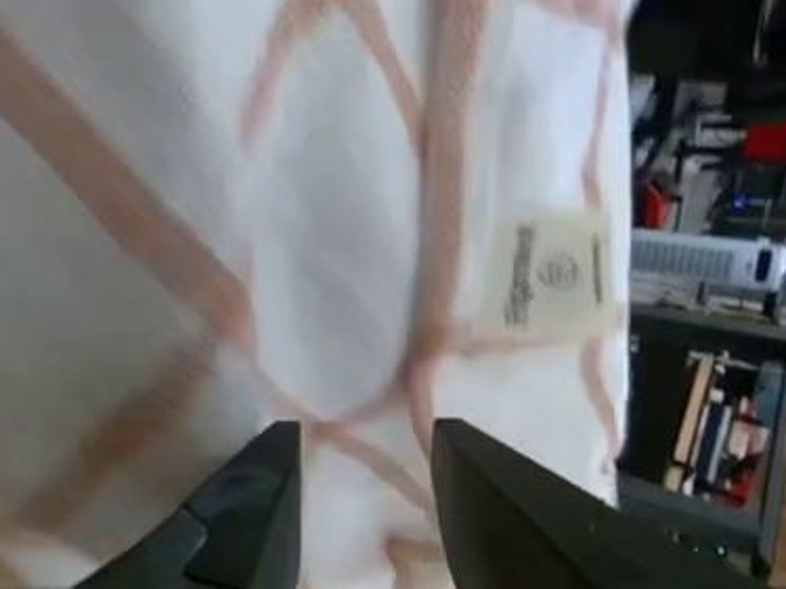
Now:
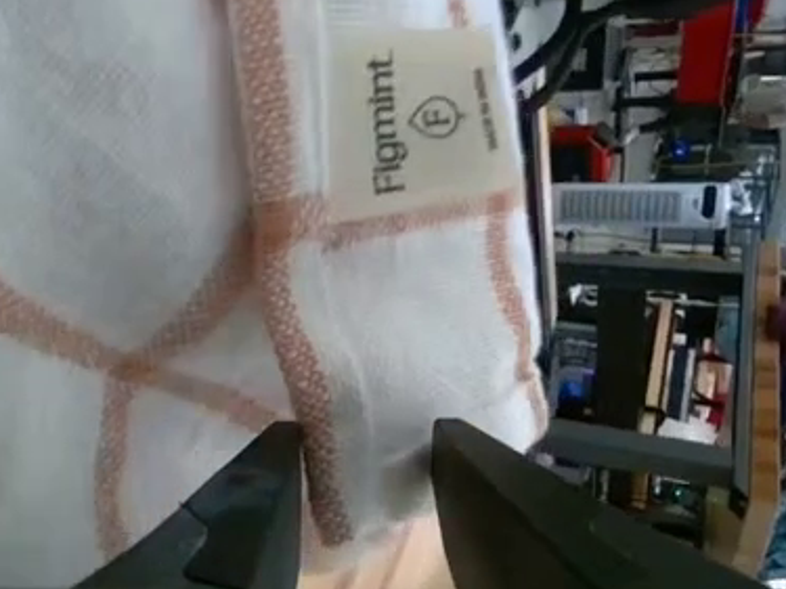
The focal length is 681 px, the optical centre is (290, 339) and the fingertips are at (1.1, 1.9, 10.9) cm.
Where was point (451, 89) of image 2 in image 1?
[574, 251]
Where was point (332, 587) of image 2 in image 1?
out of view
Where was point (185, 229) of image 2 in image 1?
[386, 343]
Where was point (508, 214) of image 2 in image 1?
[606, 343]
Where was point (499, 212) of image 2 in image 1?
[599, 341]
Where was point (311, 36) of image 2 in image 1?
[483, 205]
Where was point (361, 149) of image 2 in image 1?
[501, 291]
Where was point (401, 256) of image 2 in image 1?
[518, 368]
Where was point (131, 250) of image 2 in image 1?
[351, 355]
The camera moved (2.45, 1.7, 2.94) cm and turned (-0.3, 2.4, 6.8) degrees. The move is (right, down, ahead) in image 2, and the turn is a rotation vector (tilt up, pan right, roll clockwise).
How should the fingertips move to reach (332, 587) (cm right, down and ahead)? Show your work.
In image 1: out of view, so can't triangulate
Estimated depth ≈ 27.8 cm
Right of the camera = (x - centre x) * depth / focal length = (332 - 290) * 27.8 / 681 = 1.7 cm
Down from the camera = (y - centre y) * depth / focal length = (587 - 339) * 27.8 / 681 = 10.1 cm
From the fingertips = (right, down, depth) - fingertips = (1.7, 10.1, 27.8) - (1.1, 1.9, 10.9) = (0.6, 8.2, 16.9) cm
If I closed now, would that point be between the fingertips? no
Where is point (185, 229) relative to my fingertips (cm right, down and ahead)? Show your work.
In image 1: (386, 343)
Lens distortion: small
Without the rotation = (386, 343) rotated by (0.3, -2.4, -6.8) degrees = (357, 330)
Disparity in x = 357 - 185 = 172 px
Pixels from centre = 357 - 290 = 67 px
Depth = (focal length * move right - pixels from centre * move ahead) / disparity = (681 * 2.45 - 67 * 2.94) / 172 = (1668.45 - 196.98) / 172 = 1471.47 / 172 = 8.6 cm
Right of the camera = (x - centre x) * depth / focal length = (185 - 290) * 8.6 / 681 = -1.3 cm
Down from the camera = (y - centre y) * depth / focal length = (229 - 339) * 8.6 / 681 = -1.4 cm
From the fingertips = (right, down, depth) - fingertips = (-1.3, -1.4, 8.6) - (1.1, 1.9, 10.9) = (-2.4, -3.3, -2.3) cm
If I closed now, would that point be between the fingertips? no
